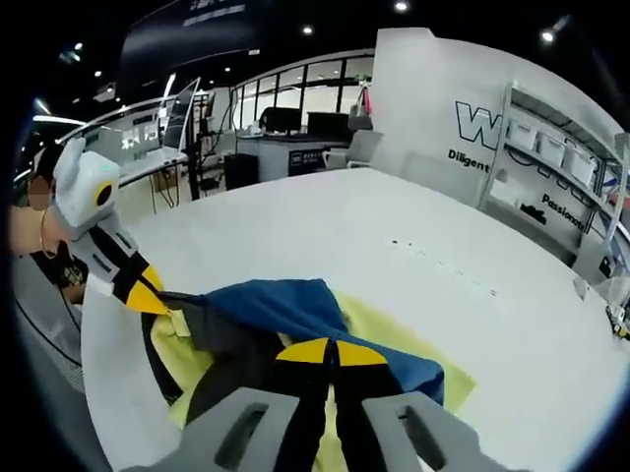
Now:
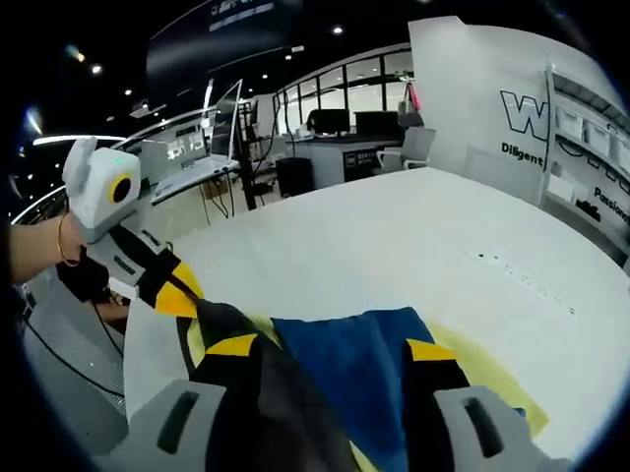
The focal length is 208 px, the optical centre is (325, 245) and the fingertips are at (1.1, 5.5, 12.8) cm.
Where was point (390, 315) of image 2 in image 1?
[303, 285]
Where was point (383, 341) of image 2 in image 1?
[297, 308]
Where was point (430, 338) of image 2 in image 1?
[336, 306]
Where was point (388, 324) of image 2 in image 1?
[301, 293]
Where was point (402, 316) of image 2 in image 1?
[312, 286]
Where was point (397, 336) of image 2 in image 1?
[309, 304]
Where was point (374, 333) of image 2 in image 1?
[289, 301]
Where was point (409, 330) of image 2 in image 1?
[319, 299]
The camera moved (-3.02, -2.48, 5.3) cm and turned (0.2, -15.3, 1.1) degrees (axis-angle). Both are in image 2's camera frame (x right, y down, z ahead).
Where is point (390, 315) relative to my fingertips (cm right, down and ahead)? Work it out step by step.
In image 1: (303, 285)
Lens distortion: too large to triangulate
Depth ≈ 19.4 cm
Right of the camera ≈ 6.5 cm
Down from the camera ≈ 7.0 cm
From the fingertips = (right, down, depth) - fingertips = (6.5, 7.0, 19.4) - (1.1, 5.5, 12.8) = (5.4, 1.5, 6.6) cm
Would closing now pinch that exact spot? no
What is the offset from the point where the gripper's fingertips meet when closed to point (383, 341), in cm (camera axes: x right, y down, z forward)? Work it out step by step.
In image 1: (297, 308)
Lens distortion: too large to triangulate
Depth ≈ 16.1 cm
Right of the camera ≈ 5.0 cm
Down from the camera ≈ 8.3 cm
From the fingertips = (right, down, depth) - fingertips = (5.0, 8.3, 16.1) - (1.1, 5.5, 12.8) = (3.9, 2.8, 3.3) cm
Would closing now pinch that exact spot? no
